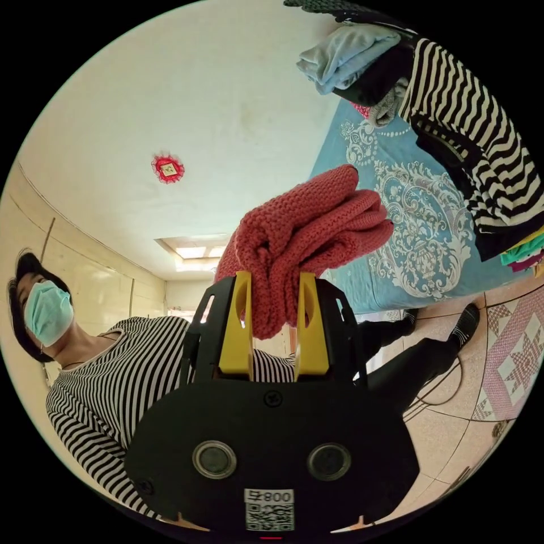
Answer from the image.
> Using depth, how far is pixel x=388, y=260 from pixel x=292, y=169? Reply in plain English.
The real-world distance between pixel x=388, y=260 and pixel x=292, y=169 is approximately 88.2 cm.
> What is the distance between the camera and pixel x=178, y=228? Reply in plain English.
The depth of pixel x=178, y=228 is 149.1 cm.
> Depth to pixel x=388, y=260, please. Reply in plain English.
Pixel x=388, y=260 lies at roughly 43.0 cm from the camera.
